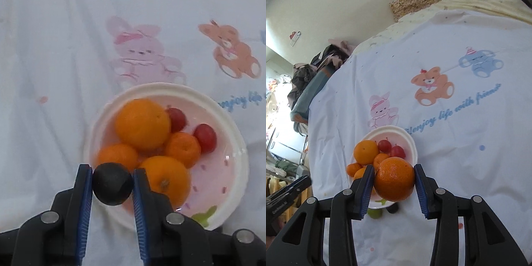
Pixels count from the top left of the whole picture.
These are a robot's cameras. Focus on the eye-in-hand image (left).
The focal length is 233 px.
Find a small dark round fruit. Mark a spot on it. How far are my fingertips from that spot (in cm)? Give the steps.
Where the fingertips would meet: at (110, 175), depth ~ 13.1 cm
Small dark round fruit: at (113, 183), depth ~ 11.5 cm
Forward = object depth - fingertip depth = 11.5 - 13.1 = -1.6 cm
Right of the fingertips ~ 0.1 cm
Down from the fingertips ~ 0.0 cm
Straight-line distance = sqrt(forward**2 + right**2 + down**2) = sqrt((-1.6)**2 + 0.1**2 + 0.0**2) = 1.6 cm
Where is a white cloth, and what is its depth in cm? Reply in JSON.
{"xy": [18, 83], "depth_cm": 29.0}
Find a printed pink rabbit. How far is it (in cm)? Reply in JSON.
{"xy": [140, 54], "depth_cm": 35.1}
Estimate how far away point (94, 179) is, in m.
0.12
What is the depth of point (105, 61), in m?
0.34
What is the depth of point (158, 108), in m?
0.26
